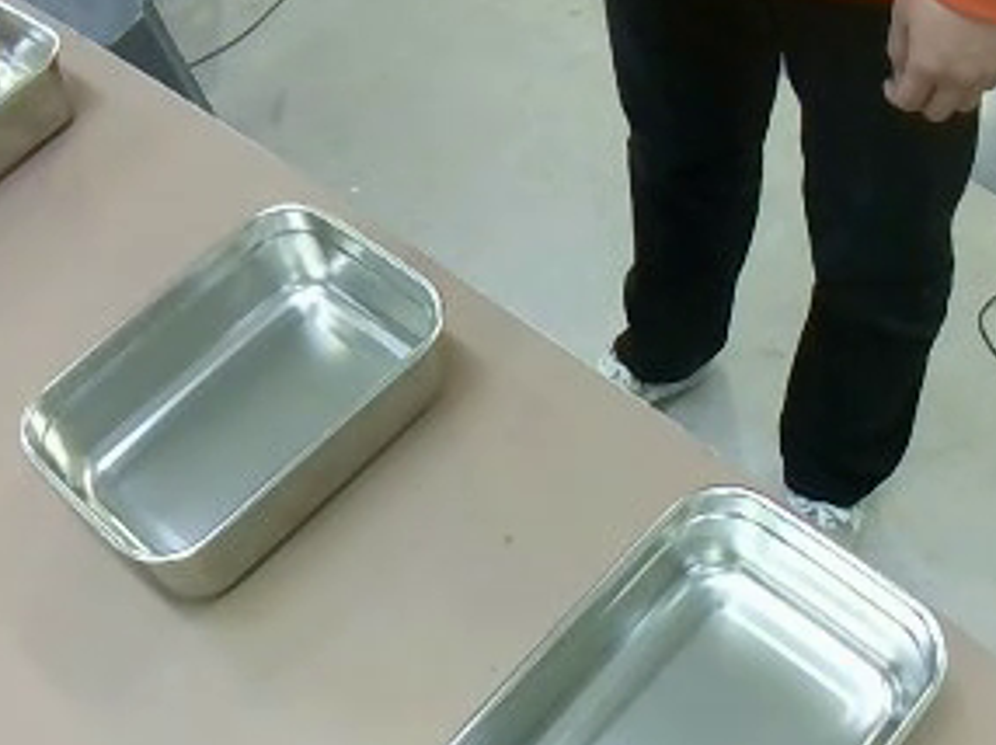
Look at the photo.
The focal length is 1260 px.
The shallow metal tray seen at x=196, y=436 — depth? 60.7 centimeters
